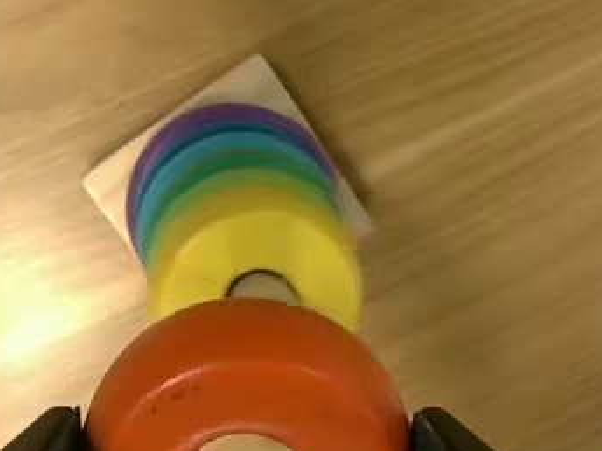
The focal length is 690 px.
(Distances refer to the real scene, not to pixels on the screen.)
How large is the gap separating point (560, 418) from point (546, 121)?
0.461 ft

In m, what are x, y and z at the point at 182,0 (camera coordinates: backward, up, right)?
(-0.264, 0.088, -0.046)

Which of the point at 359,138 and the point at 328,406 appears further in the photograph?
the point at 359,138

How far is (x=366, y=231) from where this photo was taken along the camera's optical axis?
0.293 metres

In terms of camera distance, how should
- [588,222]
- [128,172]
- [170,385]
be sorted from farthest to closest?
1. [588,222]
2. [128,172]
3. [170,385]

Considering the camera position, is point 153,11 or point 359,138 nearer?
point 153,11

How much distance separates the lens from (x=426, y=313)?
12.23 inches

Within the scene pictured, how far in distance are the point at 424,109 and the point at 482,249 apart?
0.068 meters

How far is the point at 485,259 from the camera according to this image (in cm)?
31.0

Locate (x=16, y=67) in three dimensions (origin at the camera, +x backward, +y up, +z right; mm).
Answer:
(-258, 62, -111)

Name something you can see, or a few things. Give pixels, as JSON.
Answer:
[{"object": "peg", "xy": [263, 289]}, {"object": "yellow ring", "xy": [228, 243]}]

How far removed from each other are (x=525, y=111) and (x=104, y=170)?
0.582 ft

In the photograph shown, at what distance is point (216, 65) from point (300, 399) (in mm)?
207

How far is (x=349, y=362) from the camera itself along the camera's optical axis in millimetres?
91

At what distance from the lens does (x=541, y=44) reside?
0.294m

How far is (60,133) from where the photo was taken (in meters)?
0.266

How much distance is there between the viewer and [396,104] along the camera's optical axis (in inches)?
11.34

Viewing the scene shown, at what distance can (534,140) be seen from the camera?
0.992 feet
